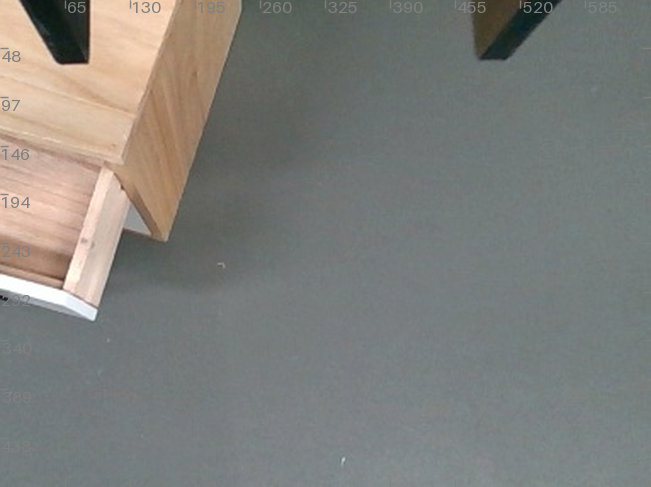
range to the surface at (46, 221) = 18.1 in.
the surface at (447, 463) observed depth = 22.9 in.
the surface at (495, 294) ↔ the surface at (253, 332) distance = 8.8 in.
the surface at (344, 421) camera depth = 22.9 in.
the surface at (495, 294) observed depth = 24.5 in.
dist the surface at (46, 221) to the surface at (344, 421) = 12.0 in.
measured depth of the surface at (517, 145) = 26.1 in.
